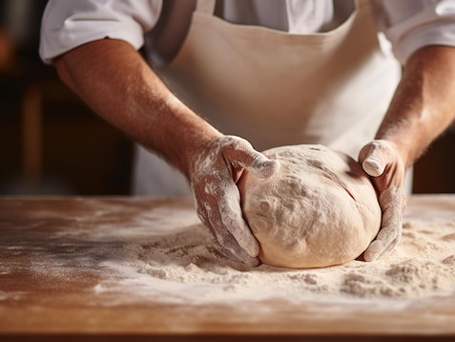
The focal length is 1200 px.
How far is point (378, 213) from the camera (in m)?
1.646
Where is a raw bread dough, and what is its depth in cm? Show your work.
Position in the image: (311, 208)
Opposite edges: (242, 203), (380, 214)
Size in pixels = sqrt((380 - 242)^2 + (214 - 203)^2) = 138 px
Real size ≈ 18.5 cm
Depth = focal length * real size / size in pixels = 1200 * 18.5 / 138 = 160.9 cm
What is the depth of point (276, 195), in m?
1.605
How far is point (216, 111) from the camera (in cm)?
207.4
